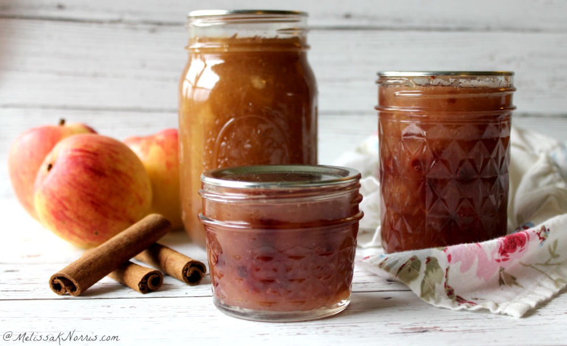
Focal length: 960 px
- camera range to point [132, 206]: 0.561 metres.
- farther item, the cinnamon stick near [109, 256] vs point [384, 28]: Point [384, 28].
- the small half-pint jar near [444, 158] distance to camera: 0.484 metres.
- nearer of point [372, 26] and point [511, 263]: Point [511, 263].
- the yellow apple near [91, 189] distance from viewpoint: 0.543 metres.
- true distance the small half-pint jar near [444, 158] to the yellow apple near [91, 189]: 0.199 metres.
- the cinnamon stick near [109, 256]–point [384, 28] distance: 0.331 metres.
